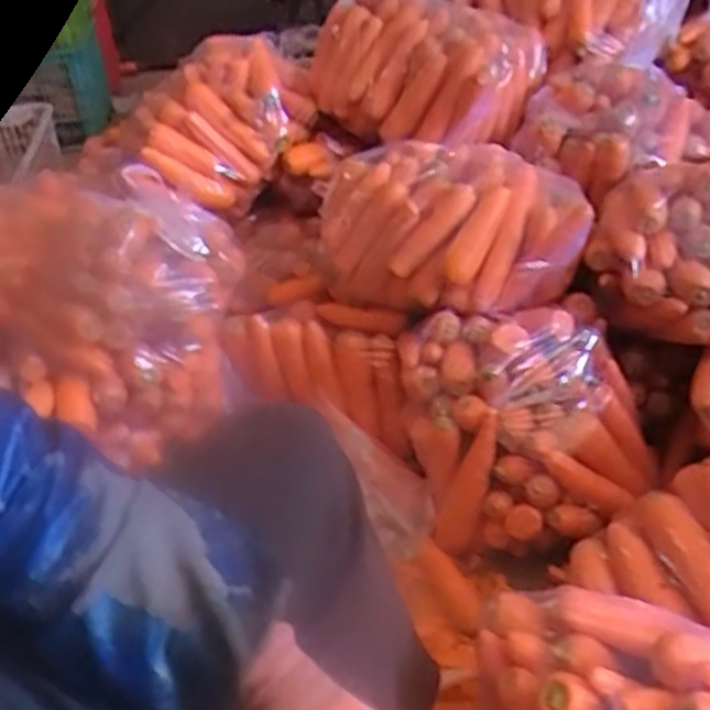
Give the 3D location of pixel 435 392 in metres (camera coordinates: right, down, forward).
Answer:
(0.106, 0.049, 1.088)

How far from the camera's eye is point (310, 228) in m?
1.22

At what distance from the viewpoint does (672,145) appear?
137.9 centimetres

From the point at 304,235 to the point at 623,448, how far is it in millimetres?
556

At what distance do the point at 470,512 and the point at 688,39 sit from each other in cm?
95.5

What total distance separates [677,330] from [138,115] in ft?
2.77

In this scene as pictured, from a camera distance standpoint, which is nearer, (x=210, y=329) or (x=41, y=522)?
(x=41, y=522)

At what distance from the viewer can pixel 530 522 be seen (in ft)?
3.51

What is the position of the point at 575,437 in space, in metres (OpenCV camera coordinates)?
(0.298, 0.112, 1.109)

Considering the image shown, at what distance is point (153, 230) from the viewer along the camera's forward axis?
1.12 metres

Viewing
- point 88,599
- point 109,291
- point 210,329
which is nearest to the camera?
point 88,599

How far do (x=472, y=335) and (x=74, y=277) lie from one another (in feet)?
1.77

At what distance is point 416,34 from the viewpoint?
1.21 metres

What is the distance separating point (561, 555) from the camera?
3.411 ft

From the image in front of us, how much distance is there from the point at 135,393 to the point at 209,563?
73.7cm

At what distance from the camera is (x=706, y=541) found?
86.9 cm

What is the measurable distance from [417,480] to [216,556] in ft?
2.26

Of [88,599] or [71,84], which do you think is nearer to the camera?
[88,599]

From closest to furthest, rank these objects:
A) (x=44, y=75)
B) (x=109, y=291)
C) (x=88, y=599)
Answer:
(x=88, y=599) → (x=109, y=291) → (x=44, y=75)

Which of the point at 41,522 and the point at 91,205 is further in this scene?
the point at 91,205

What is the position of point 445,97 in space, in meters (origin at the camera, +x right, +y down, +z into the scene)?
(0.131, -0.372, 1.205)

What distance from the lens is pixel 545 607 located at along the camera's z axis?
744 millimetres

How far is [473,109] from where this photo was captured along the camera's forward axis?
118.5 centimetres
